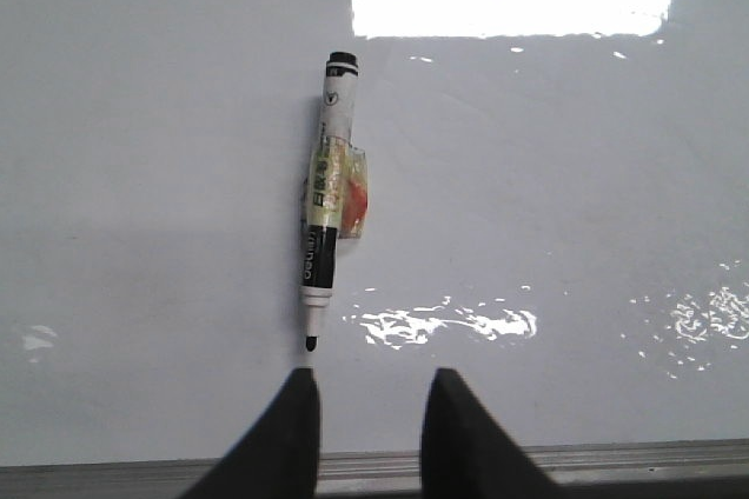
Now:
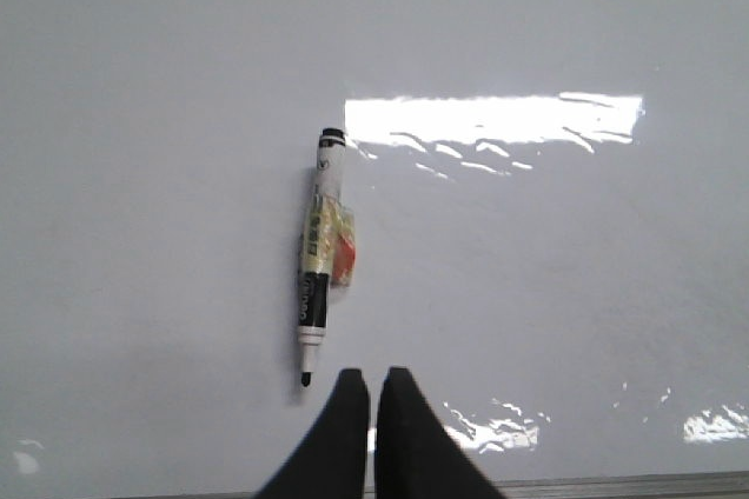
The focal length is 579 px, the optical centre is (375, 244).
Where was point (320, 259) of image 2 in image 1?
[328, 211]
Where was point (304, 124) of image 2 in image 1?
[307, 41]
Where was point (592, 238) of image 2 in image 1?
[638, 181]
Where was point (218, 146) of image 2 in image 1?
[206, 69]
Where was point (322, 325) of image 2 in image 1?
[329, 285]
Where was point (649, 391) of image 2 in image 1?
[687, 353]
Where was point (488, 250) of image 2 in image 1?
[518, 195]
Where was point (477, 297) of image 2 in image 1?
[503, 249]
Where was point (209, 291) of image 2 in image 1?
[201, 241]
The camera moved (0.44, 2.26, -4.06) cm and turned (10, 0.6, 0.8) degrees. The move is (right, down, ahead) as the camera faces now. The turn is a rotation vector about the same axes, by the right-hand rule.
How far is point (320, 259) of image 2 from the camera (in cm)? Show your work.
Match in image 1: (328, 211)
Lens distortion: small
Corrected for the turn = (328, 211) rotated by (-10, -0.6, -0.8) degrees = (322, 313)
Parallax in y = 313 - 259 = 54 px
Pixels from centre = 313 - 244 = 69 px
Depth = (focal length * move down - pixels from centre * move ahead) / parallax = (579 * 2.26 - 69 * (-4.06)) / 54 = (1308.54 - (-280.14)) / 54 = 1588.68 / 54 = 29.4 cm
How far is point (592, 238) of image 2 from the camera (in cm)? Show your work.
Match in image 1: (638, 181)
Lens distortion: small
Corrected for the turn = (638, 181) rotated by (-10, -0.6, -0.8) degrees = (629, 279)
Parallax in y = 279 - 238 = 41 px
Pixels from centre = 279 - 244 = 35 px
Depth = (focal length * move down - pixels from centre * move ahead) / parallax = (579 * 2.26 - 35 * (-4.06)) / 41 = (1308.54 - (-142.1)) / 41 = 1450.64 / 41 = 35.4 cm
